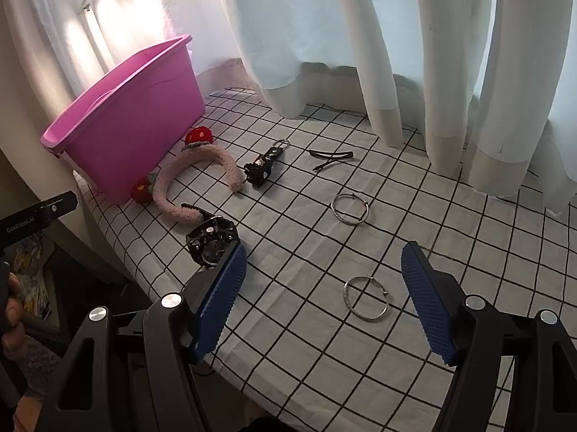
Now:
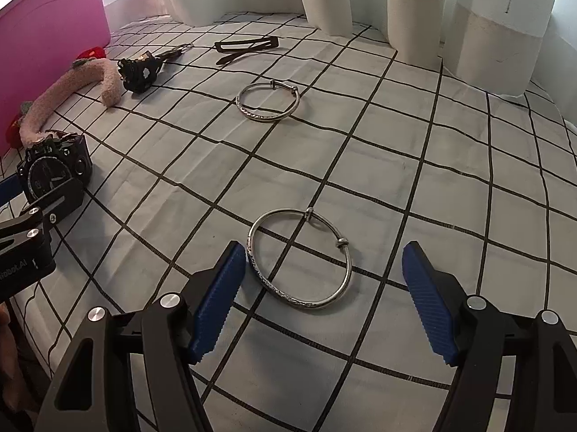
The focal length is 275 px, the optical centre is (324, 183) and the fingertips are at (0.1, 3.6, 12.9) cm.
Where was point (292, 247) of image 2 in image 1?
[363, 293]
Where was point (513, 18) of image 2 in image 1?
[505, 155]
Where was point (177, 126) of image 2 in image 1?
[296, 221]
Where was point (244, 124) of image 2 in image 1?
[338, 225]
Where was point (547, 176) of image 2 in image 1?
[512, 257]
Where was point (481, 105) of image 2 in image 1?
[479, 207]
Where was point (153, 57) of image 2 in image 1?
[266, 161]
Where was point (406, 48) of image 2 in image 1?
[436, 165]
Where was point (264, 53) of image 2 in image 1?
[344, 163]
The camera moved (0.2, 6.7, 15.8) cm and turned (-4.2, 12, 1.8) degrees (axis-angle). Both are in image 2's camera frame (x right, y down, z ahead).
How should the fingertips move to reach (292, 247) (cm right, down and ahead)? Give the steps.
Match in image 1: (363, 293)
Lens distortion: too large to triangulate
Depth by eye ≈ 12.6 cm
Right of the camera = (x - centre x) × depth / focal length = (292 - 324) × 12.6 / 275 = -1.5 cm
Down from the camera = (y - centre y) × depth / focal length = (247 - 183) × 12.6 / 275 = 2.9 cm
Offset = (right, down, depth) - fingertips = (-1.5, 2.9, 12.6) - (0.1, 3.6, 12.9) = (-1.6, -0.7, -0.3) cm
Would the fingertips close on that exact spot? yes
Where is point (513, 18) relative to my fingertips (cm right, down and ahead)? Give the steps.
Match in image 1: (505, 155)
Lens distortion: too large to triangulate
Depth by eye ≈ 14.4 cm
Right of the camera ≈ 14.6 cm
Down from the camera ≈ -12.7 cm
Offset = (right, down, depth) - fingertips = (14.6, -12.7, 14.4) - (0.1, 3.6, 12.9) = (14.5, -16.3, 1.5) cm
Would the fingertips close on that exact spot? no
